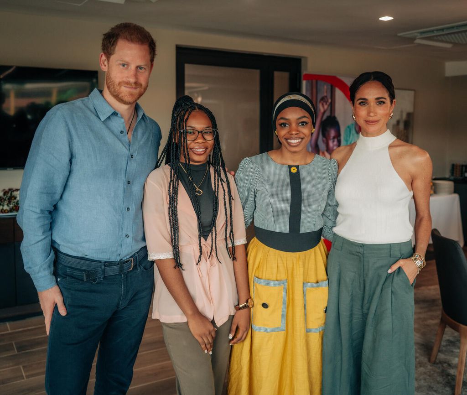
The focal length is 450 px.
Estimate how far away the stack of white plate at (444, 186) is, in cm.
516.4
